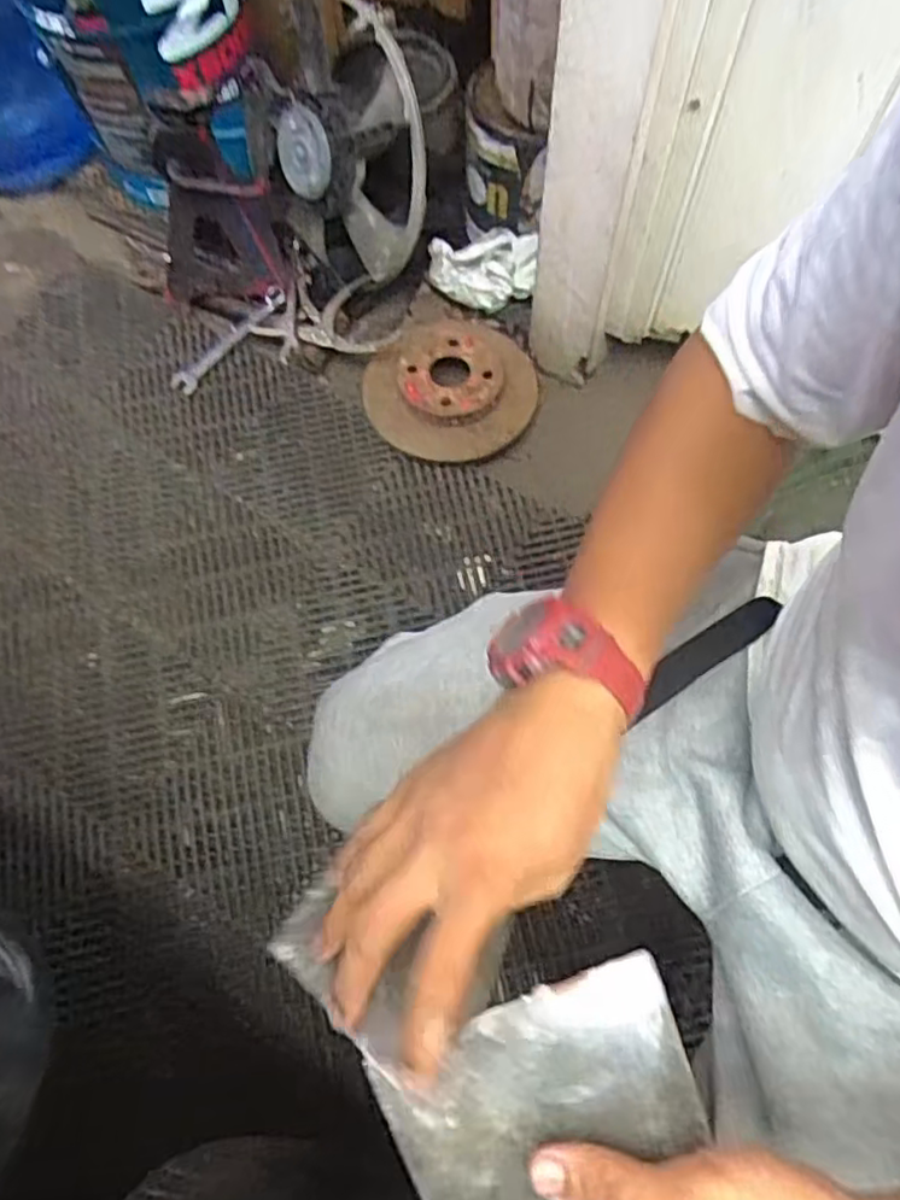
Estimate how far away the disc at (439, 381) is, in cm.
101.2
